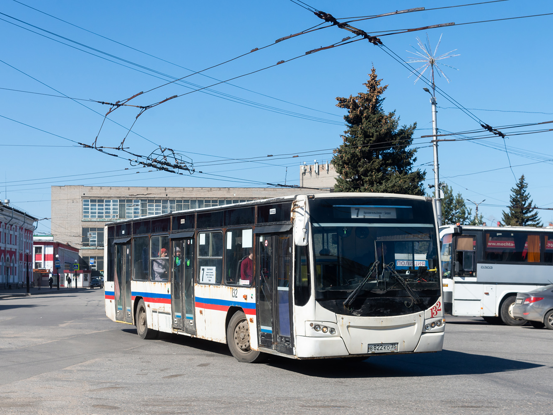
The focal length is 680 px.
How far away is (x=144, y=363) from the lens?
39.9 feet

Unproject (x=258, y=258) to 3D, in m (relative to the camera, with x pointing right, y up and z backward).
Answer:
(-0.30, -0.86, -11.64)

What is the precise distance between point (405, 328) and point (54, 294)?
53890 mm

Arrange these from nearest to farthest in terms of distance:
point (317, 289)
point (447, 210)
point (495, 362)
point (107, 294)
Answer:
point (317, 289) < point (495, 362) < point (107, 294) < point (447, 210)

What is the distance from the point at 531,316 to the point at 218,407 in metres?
15.0

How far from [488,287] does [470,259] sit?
1091 millimetres

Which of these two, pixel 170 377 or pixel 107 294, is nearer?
pixel 170 377

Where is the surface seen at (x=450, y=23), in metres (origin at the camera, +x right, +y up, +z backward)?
(3.18, 3.35, -12.49)

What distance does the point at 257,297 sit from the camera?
11.5m

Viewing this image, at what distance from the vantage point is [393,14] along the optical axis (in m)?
12.0

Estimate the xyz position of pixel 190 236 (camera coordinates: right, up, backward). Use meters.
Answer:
(-1.81, -0.61, -14.40)

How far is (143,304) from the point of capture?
16725 mm

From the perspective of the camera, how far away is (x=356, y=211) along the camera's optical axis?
10.6 metres

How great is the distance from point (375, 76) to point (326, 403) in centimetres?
3349

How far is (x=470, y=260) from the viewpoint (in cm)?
2294

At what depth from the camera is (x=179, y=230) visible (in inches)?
588

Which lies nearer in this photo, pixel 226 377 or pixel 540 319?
pixel 226 377

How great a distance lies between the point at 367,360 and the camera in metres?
12.6

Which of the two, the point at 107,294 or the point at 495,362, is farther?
the point at 107,294

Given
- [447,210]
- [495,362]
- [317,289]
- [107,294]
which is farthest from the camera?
[447,210]

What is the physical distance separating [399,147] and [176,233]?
2573 centimetres

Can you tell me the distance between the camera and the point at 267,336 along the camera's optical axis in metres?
11.1

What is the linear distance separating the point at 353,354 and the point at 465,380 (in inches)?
65.1
